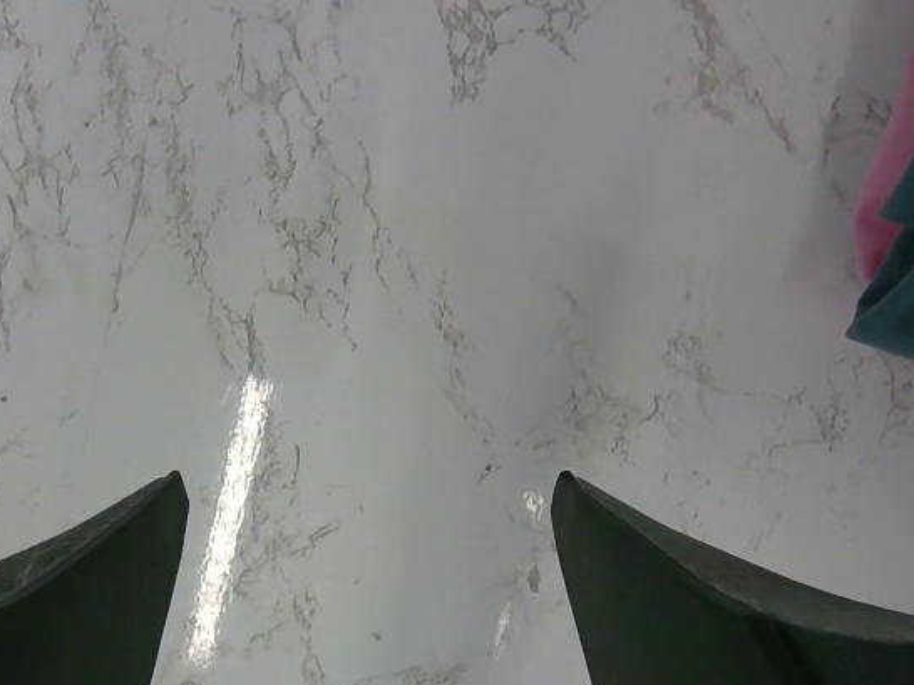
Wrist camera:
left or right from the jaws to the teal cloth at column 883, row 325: right
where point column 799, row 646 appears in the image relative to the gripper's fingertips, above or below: below
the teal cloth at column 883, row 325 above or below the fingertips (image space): above
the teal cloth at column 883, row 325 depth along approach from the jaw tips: 7.4 cm
